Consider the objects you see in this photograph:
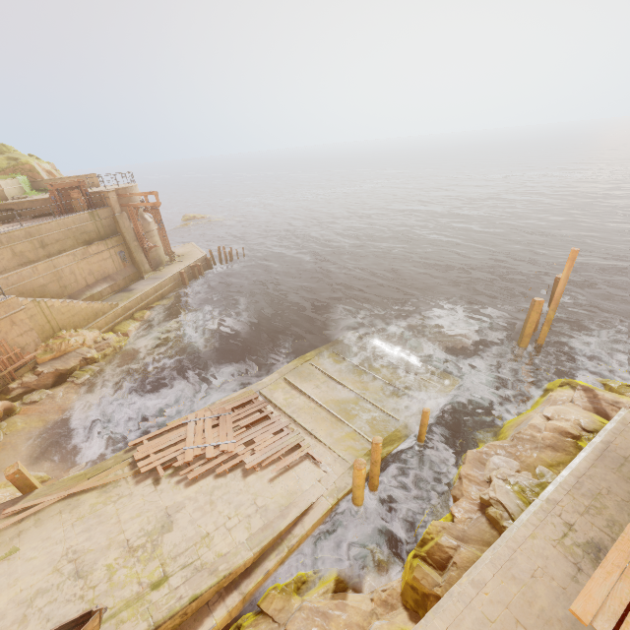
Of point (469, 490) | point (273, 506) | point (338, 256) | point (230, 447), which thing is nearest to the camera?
point (469, 490)

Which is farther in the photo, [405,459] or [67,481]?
[405,459]

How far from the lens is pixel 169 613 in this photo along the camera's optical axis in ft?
23.5

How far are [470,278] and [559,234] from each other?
669 inches

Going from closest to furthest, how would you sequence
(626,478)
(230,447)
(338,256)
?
(626,478) → (230,447) → (338,256)

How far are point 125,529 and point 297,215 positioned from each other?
178 feet

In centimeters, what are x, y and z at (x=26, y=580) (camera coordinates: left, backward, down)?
(705, -769, 648)

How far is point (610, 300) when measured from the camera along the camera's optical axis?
21.7m

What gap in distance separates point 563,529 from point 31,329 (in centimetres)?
2287

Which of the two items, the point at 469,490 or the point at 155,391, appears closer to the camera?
the point at 469,490

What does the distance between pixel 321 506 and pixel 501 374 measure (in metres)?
11.7

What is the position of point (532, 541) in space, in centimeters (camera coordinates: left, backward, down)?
(-440, -639, 460)

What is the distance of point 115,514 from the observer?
9.31 meters

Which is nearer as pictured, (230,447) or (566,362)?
(230,447)

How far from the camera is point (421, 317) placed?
2133 cm

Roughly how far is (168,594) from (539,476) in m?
10.2

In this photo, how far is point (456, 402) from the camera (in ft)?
48.8

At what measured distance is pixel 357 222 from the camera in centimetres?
4806

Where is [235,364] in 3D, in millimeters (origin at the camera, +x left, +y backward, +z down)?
(4725, -18781, 2964)

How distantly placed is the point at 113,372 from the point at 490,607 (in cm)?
1941

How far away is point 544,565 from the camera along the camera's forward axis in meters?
6.03

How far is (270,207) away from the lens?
67.5 meters

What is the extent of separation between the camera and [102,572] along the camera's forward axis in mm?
7906
